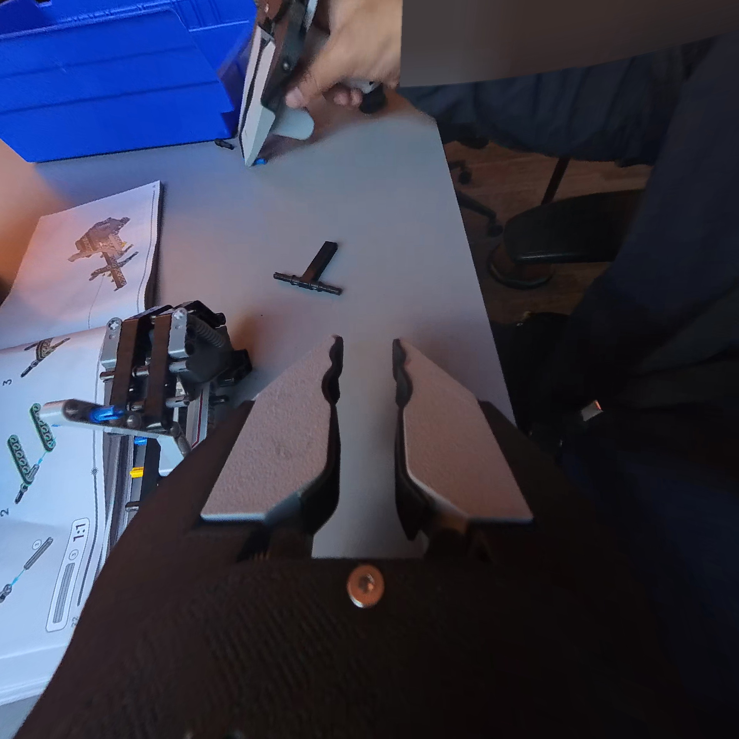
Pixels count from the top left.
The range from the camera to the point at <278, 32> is 23.9 cm.
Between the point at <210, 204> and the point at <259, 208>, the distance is 5.4 cm.
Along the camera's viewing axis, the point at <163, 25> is 26.6 cm out.
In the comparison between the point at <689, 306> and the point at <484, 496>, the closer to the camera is the point at <484, 496>.
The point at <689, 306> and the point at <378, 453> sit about 17.7 cm from each other.
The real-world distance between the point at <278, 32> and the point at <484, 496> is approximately 34.9 cm.
